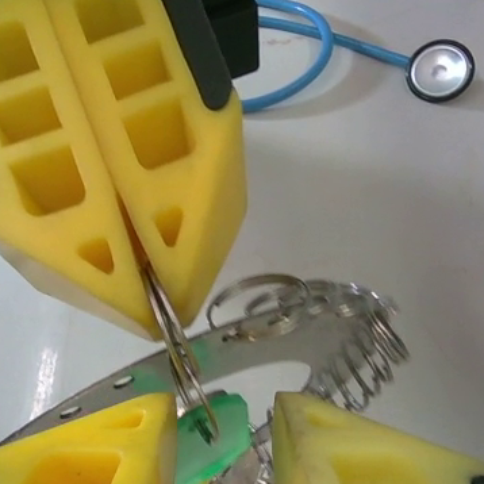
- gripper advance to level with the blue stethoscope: 32 centimetres.
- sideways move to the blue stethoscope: Right: 15 centimetres.
